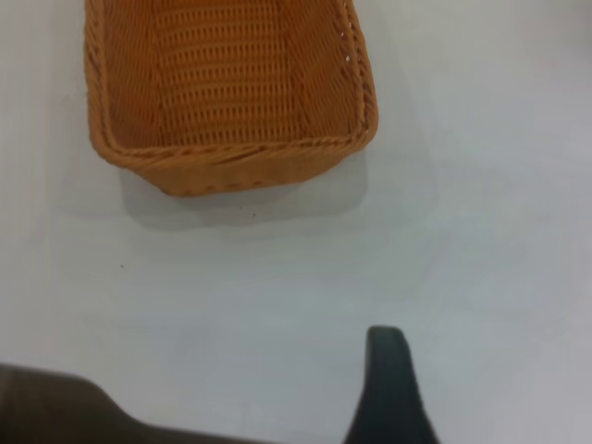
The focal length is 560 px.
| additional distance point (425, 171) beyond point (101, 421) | 10 cm |
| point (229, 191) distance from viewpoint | 47 cm |
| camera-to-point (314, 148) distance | 37 cm |
